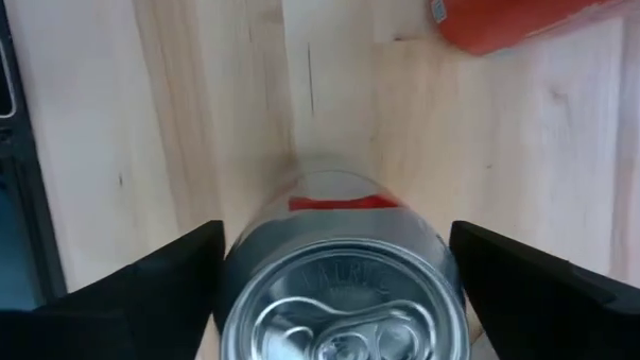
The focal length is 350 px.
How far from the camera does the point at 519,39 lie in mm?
143

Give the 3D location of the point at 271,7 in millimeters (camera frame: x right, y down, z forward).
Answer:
(-25, -89, 177)

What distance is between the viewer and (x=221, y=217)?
0.637ft

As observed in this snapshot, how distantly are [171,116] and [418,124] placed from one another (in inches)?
5.25

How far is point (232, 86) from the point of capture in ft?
0.60

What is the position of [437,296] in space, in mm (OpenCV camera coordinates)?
(25, 25, 73)

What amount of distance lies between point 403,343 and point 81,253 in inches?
7.75

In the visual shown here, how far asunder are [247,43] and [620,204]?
22.7 cm

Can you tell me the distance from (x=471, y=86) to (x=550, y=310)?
0.469 ft

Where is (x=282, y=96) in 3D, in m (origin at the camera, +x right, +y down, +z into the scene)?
(-0.020, -0.045, 0.184)

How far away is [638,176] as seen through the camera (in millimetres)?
195

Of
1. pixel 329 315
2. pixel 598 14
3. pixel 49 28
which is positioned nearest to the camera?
pixel 329 315

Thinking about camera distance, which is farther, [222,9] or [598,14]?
[222,9]

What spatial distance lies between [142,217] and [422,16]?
0.19 m

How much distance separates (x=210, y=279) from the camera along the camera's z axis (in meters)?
0.09

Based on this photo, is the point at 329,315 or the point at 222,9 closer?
the point at 329,315

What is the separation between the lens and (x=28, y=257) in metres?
0.19

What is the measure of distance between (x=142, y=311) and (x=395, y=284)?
49mm

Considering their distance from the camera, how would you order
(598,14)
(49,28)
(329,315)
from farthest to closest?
1. (49,28)
2. (598,14)
3. (329,315)

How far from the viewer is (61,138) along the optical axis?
0.607 ft

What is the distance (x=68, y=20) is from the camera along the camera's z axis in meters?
0.18

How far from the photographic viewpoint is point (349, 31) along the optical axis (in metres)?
0.18

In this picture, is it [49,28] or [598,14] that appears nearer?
[598,14]
